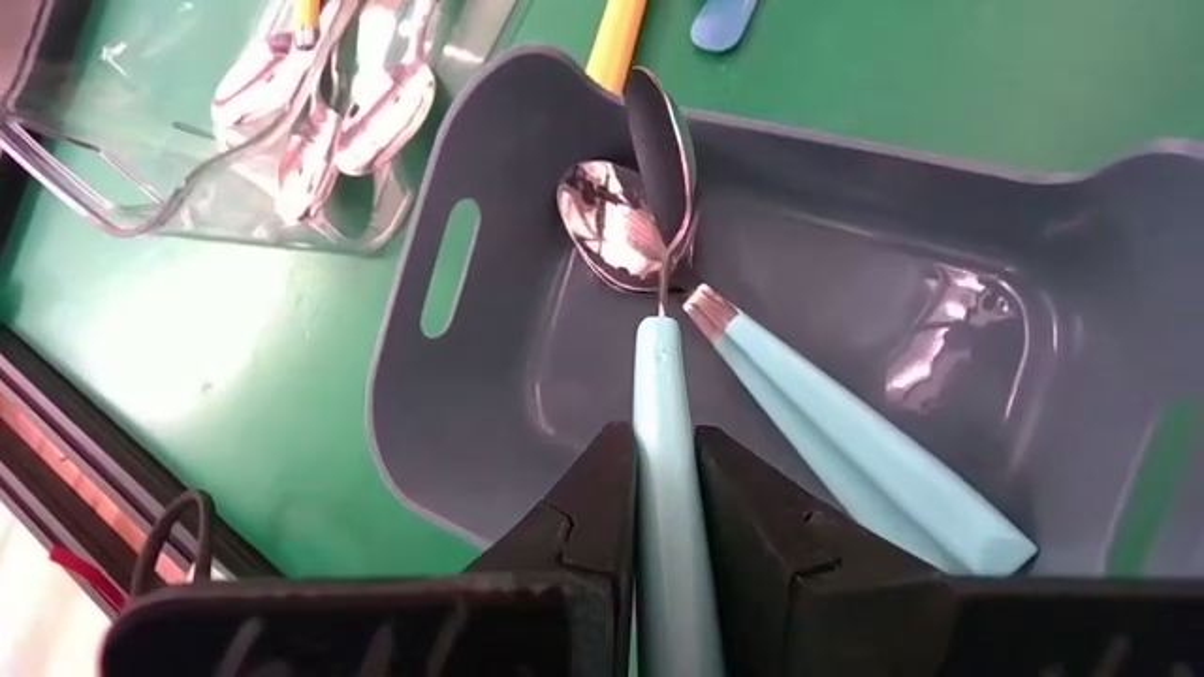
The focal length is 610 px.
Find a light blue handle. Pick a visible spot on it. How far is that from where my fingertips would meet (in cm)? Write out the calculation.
Where the fingertips would meet: pixel (664, 450), depth ≈ 11.0 cm
Light blue handle: pixel (922, 488), depth ≈ 18.2 cm
Forward = object depth − fingertip depth = 18.2 − 11.0 = 7.2 cm
Right of the fingertips ≈ 8.5 cm
Down from the fingertips ≈ 2.4 cm
Straight-line distance = √(forward² + right² + down²) = √(7.2² + 8.5² + 2.4²) = 11.4 cm
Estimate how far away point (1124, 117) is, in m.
0.191
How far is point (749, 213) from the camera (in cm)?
22.7
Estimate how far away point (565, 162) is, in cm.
21.9
